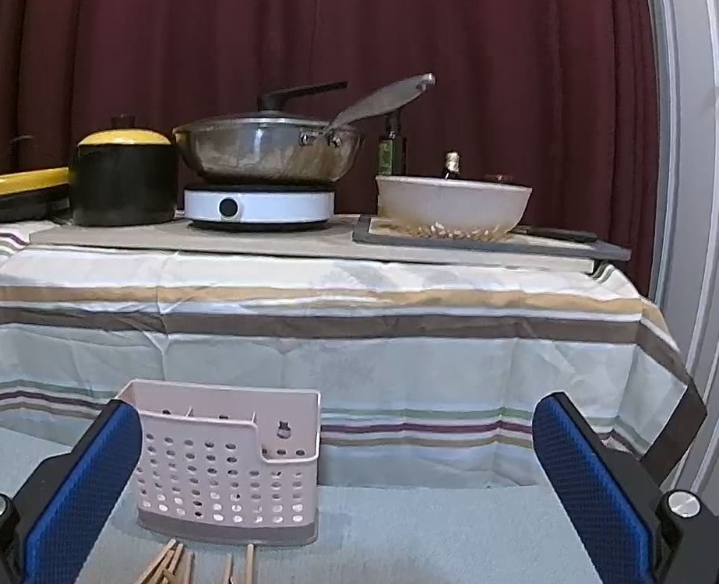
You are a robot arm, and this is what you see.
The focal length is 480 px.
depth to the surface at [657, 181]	90.5 cm.
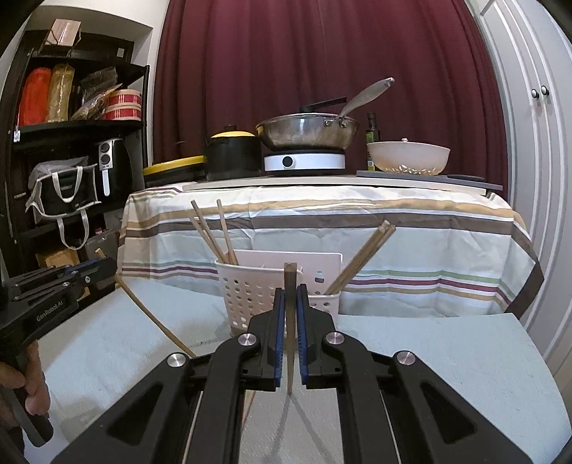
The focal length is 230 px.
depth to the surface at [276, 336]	8.0 cm.
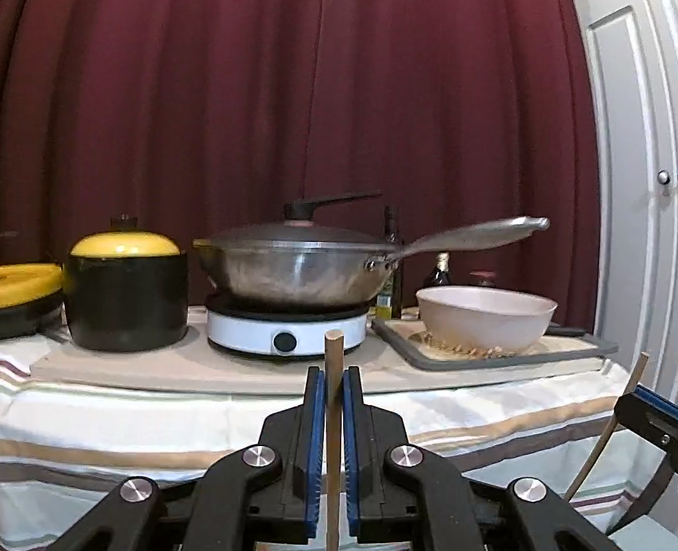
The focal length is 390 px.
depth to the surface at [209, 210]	86.5 cm.
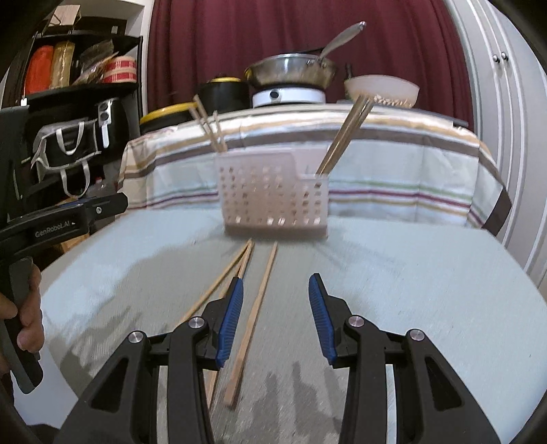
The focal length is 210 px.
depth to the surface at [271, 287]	24.7 cm.
